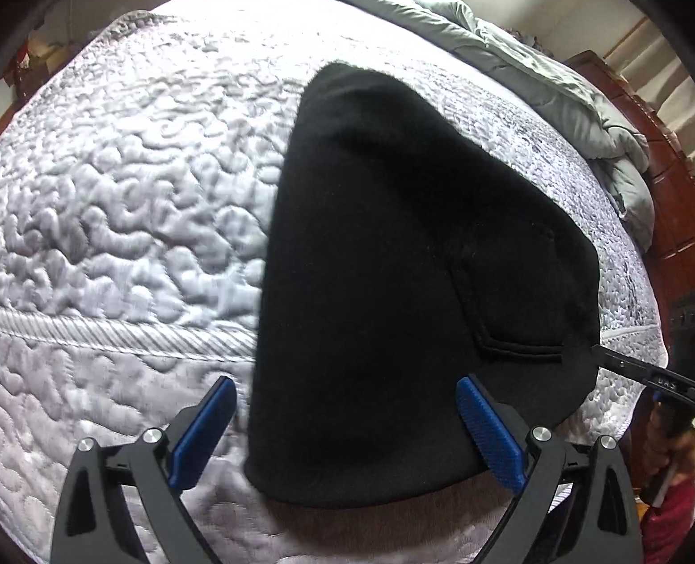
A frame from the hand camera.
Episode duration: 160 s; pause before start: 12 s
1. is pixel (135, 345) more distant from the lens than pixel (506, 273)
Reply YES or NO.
NO
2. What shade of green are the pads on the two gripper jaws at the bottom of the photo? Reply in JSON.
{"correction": "The pads are not green", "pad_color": "blue"}
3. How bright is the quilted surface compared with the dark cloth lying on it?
Much brighter, with a shiny sheen
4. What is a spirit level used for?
It is used to check whether a surface is perfectly horizontal or vertical.
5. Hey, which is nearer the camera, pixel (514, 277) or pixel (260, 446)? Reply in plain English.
Pixel (260, 446) is closer to the camera.
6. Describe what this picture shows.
A folded black garment with a pocket lies on a shiny pale quilted bed cover, with the two jaws of a gripper reaching in from the bottom edge.
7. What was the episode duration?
The episode duration was 160 s.
